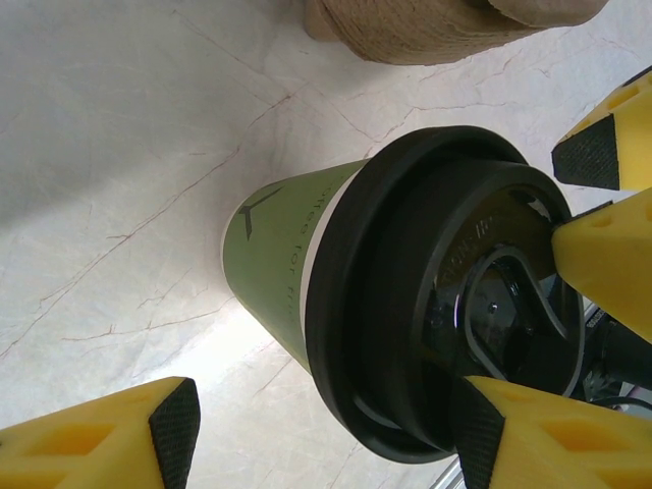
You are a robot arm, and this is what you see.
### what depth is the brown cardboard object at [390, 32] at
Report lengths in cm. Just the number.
13.6

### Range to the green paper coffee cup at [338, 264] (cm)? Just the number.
8.8

